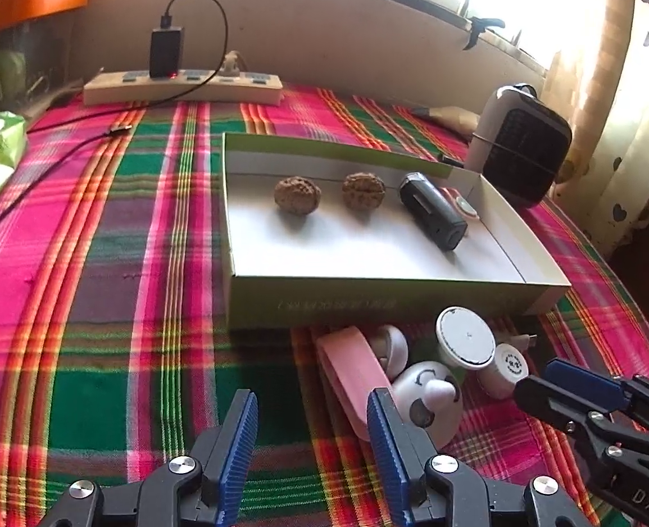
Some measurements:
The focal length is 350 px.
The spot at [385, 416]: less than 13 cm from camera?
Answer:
Yes.
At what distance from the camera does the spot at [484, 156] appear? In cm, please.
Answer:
34.9 cm.
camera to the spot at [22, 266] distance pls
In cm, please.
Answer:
14.6 cm.
